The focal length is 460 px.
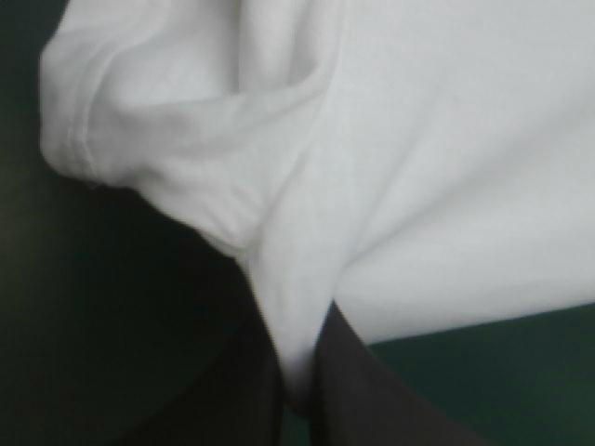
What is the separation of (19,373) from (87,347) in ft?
0.065

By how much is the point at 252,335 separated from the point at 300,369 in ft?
0.038

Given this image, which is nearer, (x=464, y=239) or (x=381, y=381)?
(x=381, y=381)

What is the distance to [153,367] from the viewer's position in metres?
0.142

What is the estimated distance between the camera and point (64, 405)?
0.138m

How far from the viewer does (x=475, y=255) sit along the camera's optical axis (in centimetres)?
14.7

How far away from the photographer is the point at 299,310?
0.098 meters

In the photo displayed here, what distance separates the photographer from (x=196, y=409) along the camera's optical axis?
67mm

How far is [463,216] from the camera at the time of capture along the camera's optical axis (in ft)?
0.481

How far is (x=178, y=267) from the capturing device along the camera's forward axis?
5.44 inches

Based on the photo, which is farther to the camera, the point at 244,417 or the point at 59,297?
the point at 59,297

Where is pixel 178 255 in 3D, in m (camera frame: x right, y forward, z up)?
(-0.035, 0.138, -0.016)

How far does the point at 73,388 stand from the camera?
13.8 cm

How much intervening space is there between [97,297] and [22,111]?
5.5 centimetres

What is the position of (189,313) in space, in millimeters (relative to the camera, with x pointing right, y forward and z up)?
(-32, 141, -35)

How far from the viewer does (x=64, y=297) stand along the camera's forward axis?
133 mm

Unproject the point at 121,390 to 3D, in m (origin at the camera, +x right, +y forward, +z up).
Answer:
(-0.052, 0.141, -0.058)

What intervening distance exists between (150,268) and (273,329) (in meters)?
0.060

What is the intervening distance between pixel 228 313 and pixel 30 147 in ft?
0.241

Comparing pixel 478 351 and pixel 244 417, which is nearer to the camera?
pixel 244 417

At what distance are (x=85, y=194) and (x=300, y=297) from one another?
7.1cm
